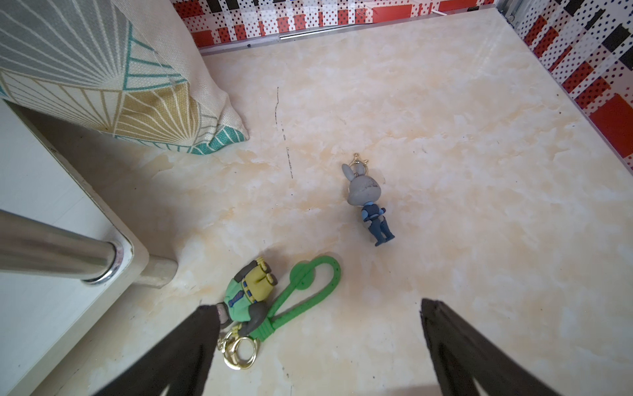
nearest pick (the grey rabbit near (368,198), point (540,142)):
The grey rabbit near (368,198).
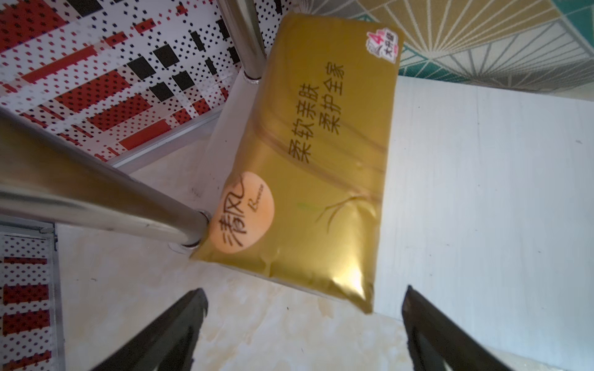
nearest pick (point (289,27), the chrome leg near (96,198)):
The chrome leg near (96,198).
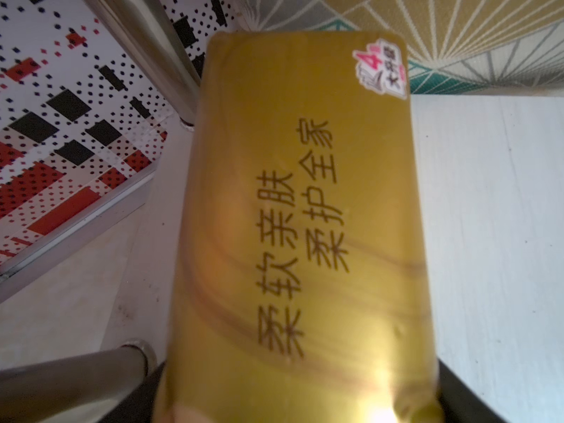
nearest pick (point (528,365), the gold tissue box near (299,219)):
The gold tissue box near (299,219).
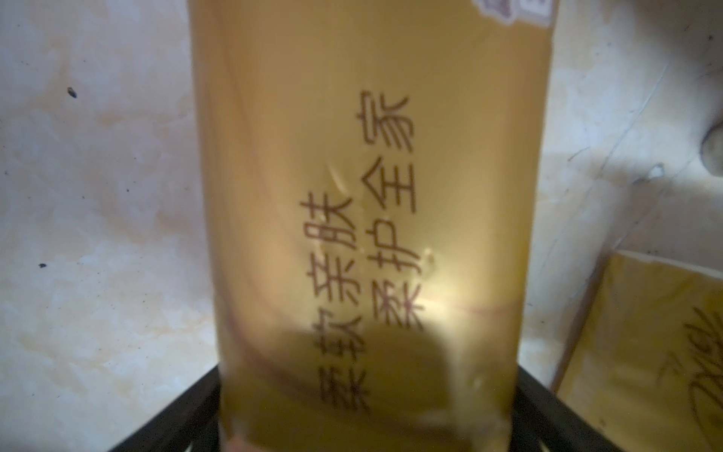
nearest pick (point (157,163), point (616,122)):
Point (616,122).
